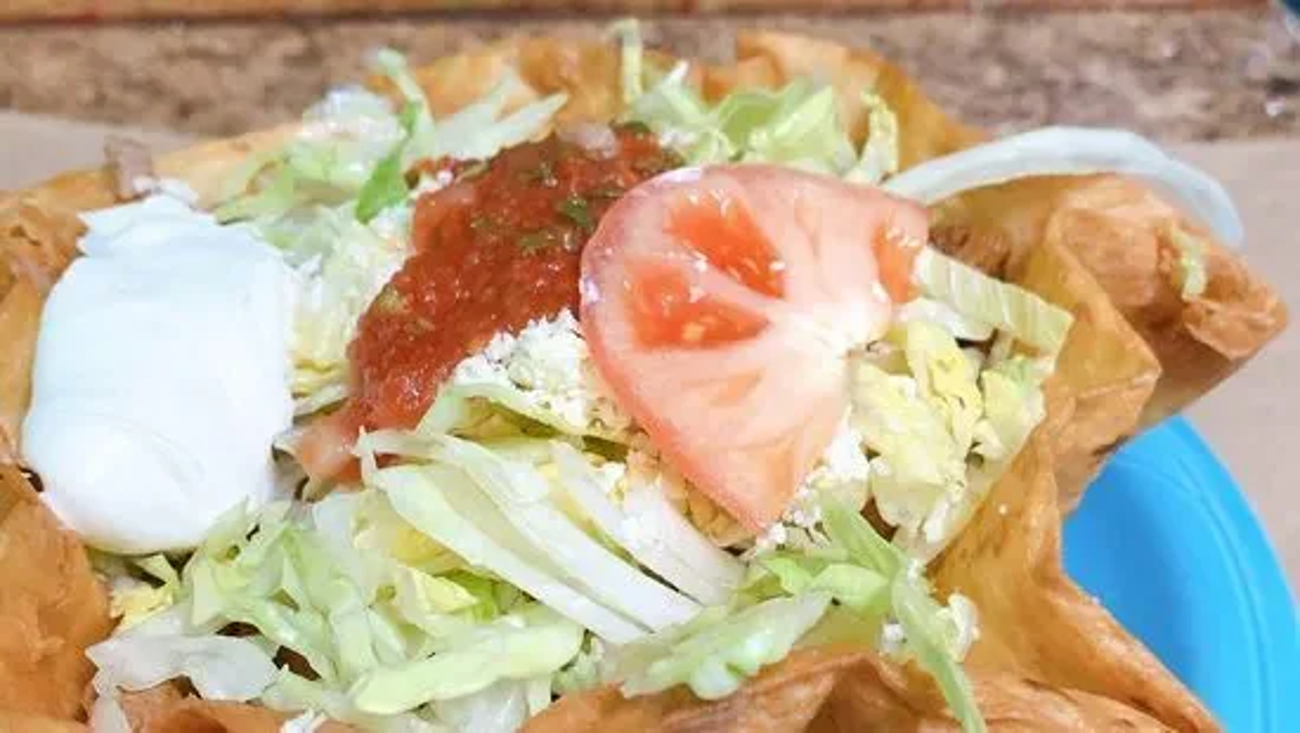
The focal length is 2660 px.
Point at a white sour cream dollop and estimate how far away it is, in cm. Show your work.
Pixel: (159, 377)
Edge pixels: (126, 552), (192, 211)
Size in pixels = √((192 - 126)² + (552 - 211)²) = 347 px
Real size ≈ 6.1 cm
Distance = focal length × real size / size in pixels = 2660 × 6.1 / 347 = 46.8 cm
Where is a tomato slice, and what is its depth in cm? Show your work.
Pixel: (743, 318)
Edge pixels: (681, 469), (804, 176)
Size in pixels = √((804 - 681)² + (469 - 176)²) = 318 px
Real size ≈ 5.6 cm
Distance = focal length × real size / size in pixels = 2660 × 5.6 / 318 = 46.8 cm
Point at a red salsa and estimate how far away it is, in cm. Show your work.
Pixel: (485, 268)
Edge pixels: (306, 462), (627, 126)
Size in pixels = √((627 - 306)² + (462 - 126)²) = 465 px
Real size ≈ 8.4 cm
Distance = focal length × real size / size in pixels = 2660 × 8.4 / 465 = 48.1 cm
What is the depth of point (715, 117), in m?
0.54
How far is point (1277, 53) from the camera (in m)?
0.70
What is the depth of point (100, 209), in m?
0.52
